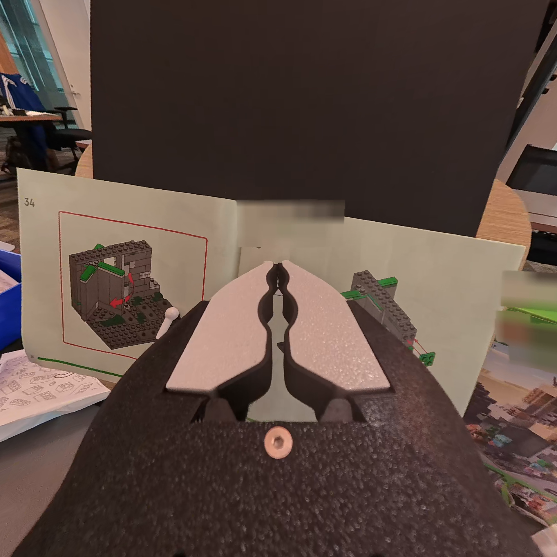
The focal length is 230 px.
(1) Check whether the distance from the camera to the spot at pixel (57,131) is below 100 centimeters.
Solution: no
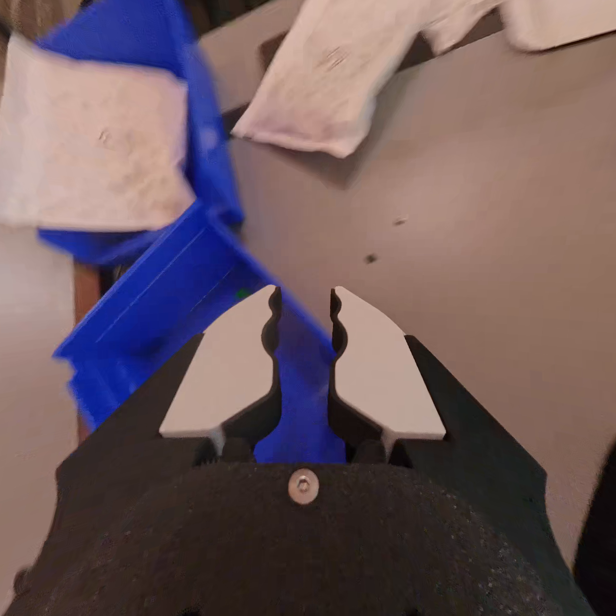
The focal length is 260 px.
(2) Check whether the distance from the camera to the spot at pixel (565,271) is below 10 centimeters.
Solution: no
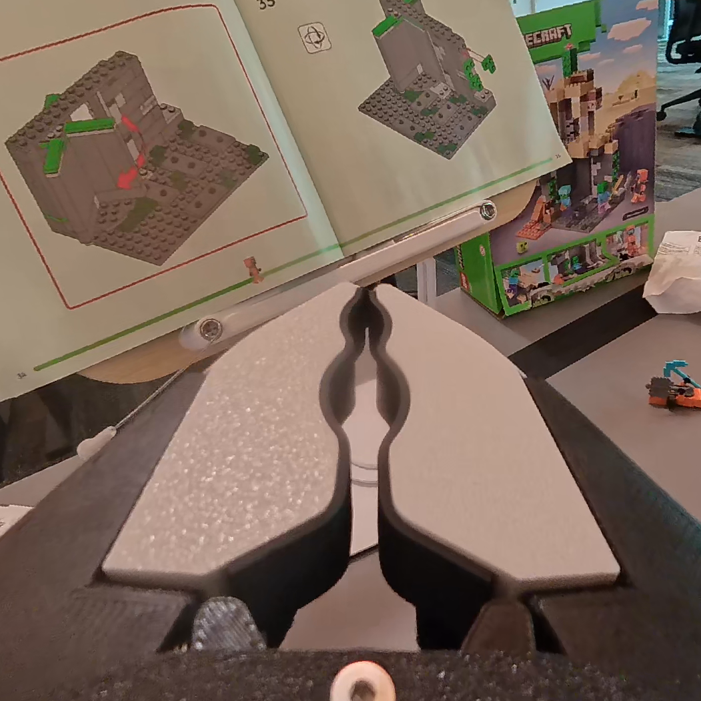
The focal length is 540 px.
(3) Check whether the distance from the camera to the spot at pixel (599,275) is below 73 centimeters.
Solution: yes
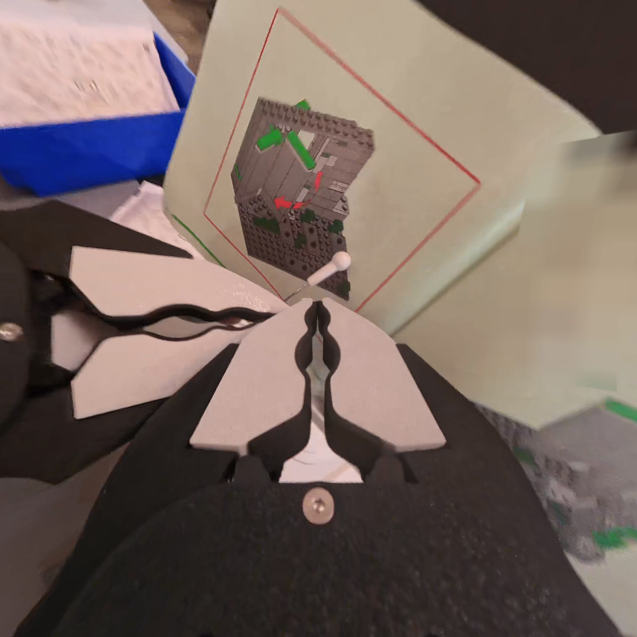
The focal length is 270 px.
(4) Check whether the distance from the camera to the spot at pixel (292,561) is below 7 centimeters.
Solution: yes
